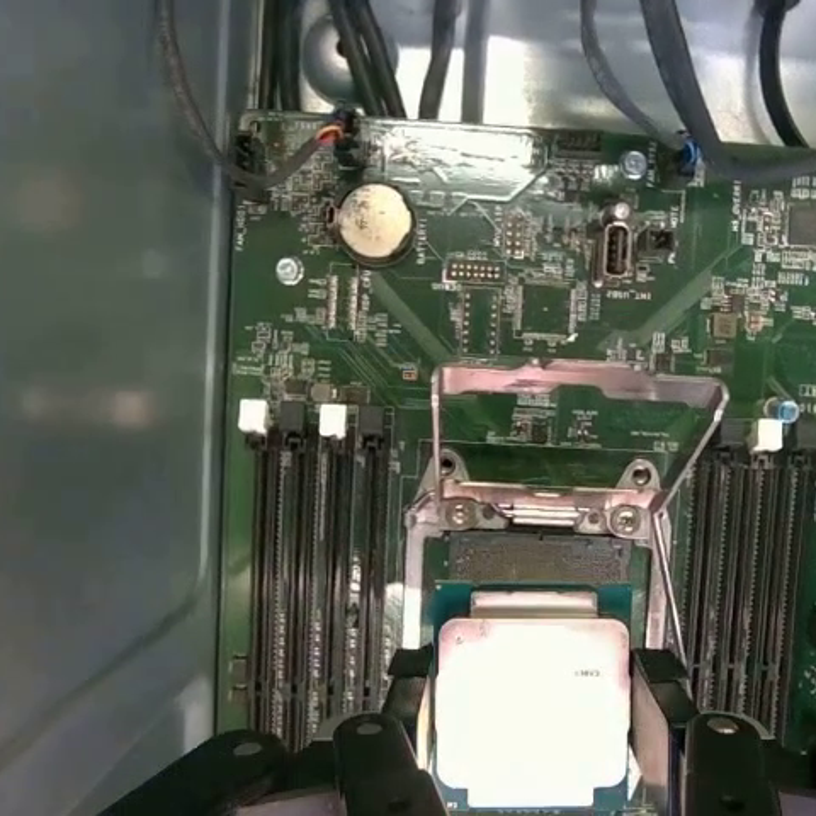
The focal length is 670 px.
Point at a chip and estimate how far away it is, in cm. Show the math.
Pixel: (808, 220)
Endpoints: (808, 204), (808, 247)
Size in pixels = 247 - 204 = 43 px
Real size ≈ 1.2 cm
Depth = focal length × real size / size in pixels = 670 × 1.2 / 43 = 18.7 cm
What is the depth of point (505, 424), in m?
0.194
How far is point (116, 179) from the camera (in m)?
0.130
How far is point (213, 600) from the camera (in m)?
0.192
